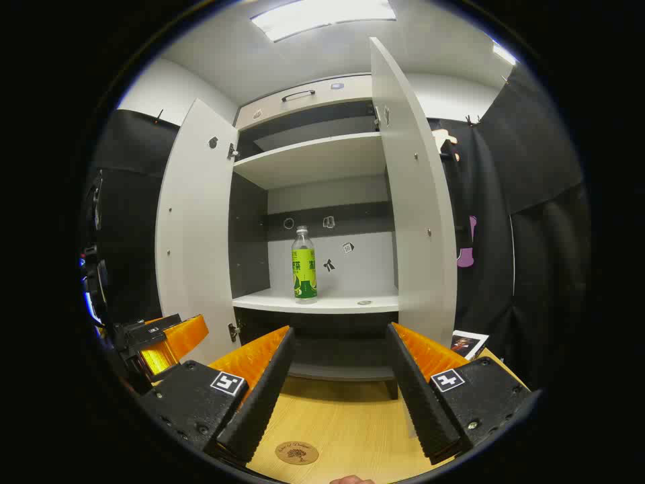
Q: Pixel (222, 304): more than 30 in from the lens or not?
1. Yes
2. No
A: 2
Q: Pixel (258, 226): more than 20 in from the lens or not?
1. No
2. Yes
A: 2
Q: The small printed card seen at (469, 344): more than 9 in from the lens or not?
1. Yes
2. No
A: 1
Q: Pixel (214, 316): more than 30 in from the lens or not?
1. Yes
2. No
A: 2
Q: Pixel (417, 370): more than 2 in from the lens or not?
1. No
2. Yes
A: 2
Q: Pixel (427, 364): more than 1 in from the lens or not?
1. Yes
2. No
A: 1
